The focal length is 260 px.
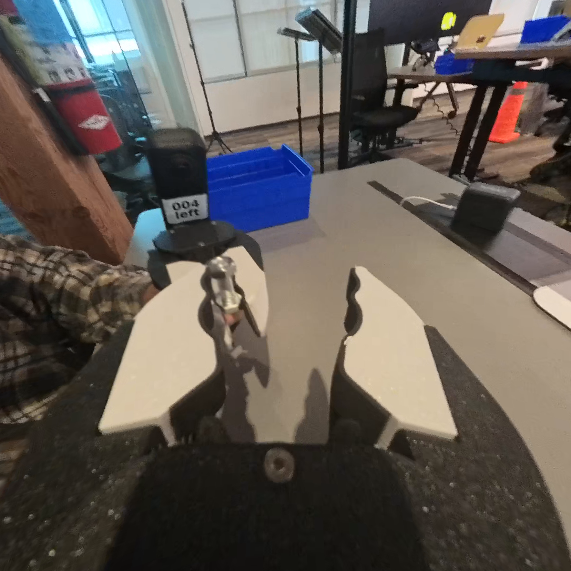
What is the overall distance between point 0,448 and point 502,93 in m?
2.791

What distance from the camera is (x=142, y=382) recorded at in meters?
0.067

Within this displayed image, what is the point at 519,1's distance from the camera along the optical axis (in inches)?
176.35

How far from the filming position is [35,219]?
0.631m

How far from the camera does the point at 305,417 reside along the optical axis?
0.261 metres

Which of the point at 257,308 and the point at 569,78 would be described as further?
the point at 569,78

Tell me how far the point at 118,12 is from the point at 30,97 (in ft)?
14.231

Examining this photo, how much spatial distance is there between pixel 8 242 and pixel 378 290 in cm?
44.7

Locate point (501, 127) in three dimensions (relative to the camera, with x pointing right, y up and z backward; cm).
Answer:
(236.0, 172.9, -287.9)

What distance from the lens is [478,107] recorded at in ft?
6.689

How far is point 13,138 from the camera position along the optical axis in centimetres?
52.6

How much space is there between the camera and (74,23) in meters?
3.226

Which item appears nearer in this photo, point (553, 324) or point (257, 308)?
point (257, 308)

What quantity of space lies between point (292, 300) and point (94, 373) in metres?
0.321

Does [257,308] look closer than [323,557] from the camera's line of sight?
No

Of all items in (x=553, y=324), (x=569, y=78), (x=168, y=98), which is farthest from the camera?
(x=168, y=98)

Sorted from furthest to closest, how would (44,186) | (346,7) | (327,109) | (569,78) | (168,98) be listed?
(327,109) → (168,98) → (569,78) → (346,7) → (44,186)

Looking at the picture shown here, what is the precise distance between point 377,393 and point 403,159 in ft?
2.796

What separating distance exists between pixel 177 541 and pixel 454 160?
9.613ft

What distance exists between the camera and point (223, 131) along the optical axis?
447.1 cm

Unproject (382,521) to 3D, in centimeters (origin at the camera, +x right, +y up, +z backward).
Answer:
(1.6, -3.9, -4.3)

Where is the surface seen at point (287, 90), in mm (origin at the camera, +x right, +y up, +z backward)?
(32, 3296, -4384)

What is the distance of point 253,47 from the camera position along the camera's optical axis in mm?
3989
